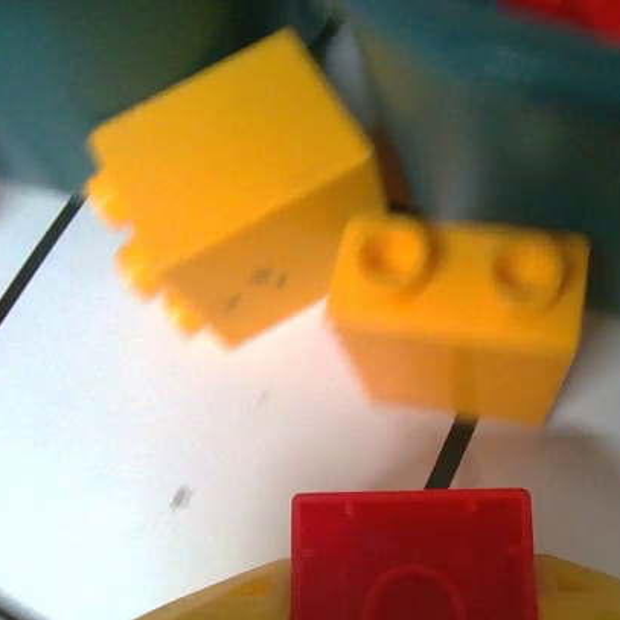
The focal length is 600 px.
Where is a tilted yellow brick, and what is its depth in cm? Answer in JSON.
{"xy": [232, 175], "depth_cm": 9.2}
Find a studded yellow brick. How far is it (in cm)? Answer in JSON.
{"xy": [457, 311], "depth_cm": 7.3}
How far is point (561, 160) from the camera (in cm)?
6.4
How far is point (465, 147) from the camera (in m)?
0.07
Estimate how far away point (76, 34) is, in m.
0.08
